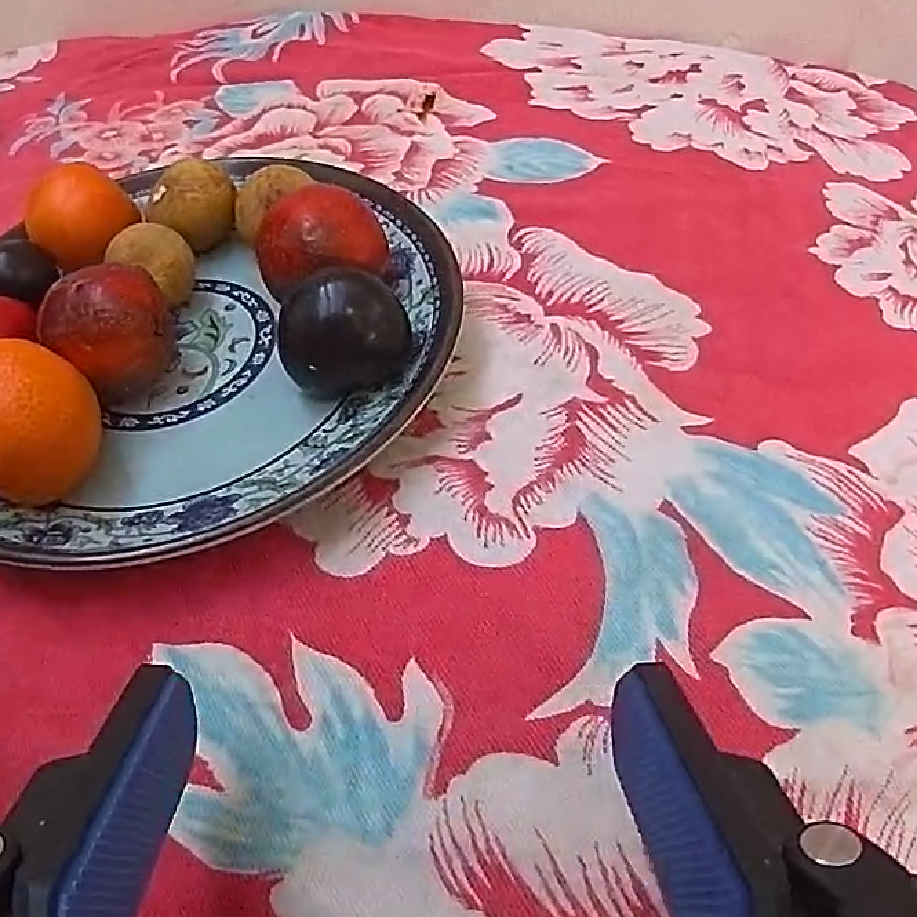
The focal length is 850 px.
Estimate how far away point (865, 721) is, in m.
0.130
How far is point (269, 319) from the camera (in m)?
0.210
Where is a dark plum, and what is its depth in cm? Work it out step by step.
Position in the image: (345, 333)
Edges: (277, 353), (404, 311)
Apparent size = sqrt((404 - 277)^2 + (353 - 311)^2) = 134 px
True size: about 2.8 cm
Distance from the camera = focal length * true size / apparent size = 850 * 2.8 / 134 = 17.8 cm
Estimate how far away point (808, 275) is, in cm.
21.6
